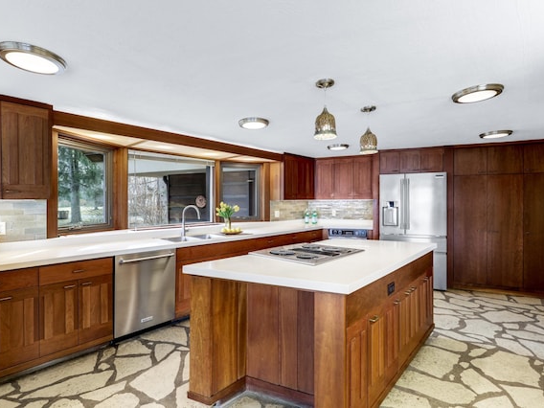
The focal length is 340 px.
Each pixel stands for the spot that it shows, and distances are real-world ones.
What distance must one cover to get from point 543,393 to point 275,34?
292 cm

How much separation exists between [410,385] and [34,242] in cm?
328

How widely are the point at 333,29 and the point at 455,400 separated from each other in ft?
7.91

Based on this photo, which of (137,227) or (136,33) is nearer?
(136,33)

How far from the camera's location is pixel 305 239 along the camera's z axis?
5664 mm

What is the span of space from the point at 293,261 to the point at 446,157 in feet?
13.3

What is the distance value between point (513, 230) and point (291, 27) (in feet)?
15.8

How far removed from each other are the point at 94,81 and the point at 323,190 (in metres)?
4.77

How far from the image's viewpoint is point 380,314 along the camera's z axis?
2.13 m

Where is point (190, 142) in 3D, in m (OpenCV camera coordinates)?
(-1.05, -0.79, 4.30)

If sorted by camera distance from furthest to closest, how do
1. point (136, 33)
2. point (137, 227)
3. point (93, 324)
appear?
point (137, 227) > point (93, 324) > point (136, 33)

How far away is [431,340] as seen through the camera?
328 centimetres

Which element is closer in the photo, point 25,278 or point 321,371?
point 321,371

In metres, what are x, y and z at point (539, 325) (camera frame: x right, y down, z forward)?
(2.87, 1.30, 3.72)

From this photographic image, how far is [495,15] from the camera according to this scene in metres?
1.59

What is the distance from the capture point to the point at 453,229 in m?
5.24

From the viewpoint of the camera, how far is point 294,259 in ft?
7.60

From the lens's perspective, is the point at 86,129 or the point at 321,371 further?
the point at 86,129

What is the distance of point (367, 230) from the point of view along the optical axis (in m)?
5.84

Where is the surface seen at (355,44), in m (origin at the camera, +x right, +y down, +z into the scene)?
(0.45, -0.86, 1.85)

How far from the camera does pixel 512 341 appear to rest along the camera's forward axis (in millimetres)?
3277

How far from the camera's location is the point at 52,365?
264cm

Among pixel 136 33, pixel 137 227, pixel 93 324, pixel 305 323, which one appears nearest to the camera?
pixel 136 33
